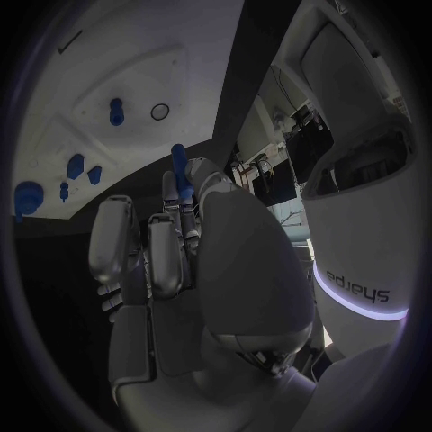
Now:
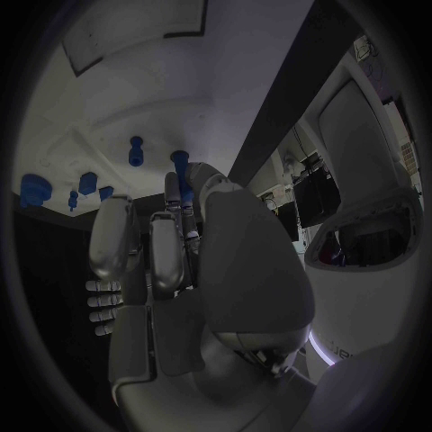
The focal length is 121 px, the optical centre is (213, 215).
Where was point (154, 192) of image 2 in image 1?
[142, 163]
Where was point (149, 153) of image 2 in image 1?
[130, 113]
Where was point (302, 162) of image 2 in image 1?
[292, 117]
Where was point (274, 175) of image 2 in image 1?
[265, 133]
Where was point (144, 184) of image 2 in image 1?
[131, 154]
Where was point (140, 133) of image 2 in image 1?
[119, 94]
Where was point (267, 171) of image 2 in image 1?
[257, 132]
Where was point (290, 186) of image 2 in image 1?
[282, 145]
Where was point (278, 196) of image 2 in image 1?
[272, 156]
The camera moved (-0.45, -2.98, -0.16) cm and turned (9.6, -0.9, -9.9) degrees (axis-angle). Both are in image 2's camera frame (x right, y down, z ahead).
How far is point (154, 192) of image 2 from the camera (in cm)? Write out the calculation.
Match in image 1: (142, 163)
Lens distortion: too large to triangulate
Estimated depth ≈ 20.7 cm
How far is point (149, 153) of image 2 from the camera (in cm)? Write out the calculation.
Match in image 1: (130, 113)
Lens distortion: too large to triangulate
Estimated depth ≈ 11.3 cm
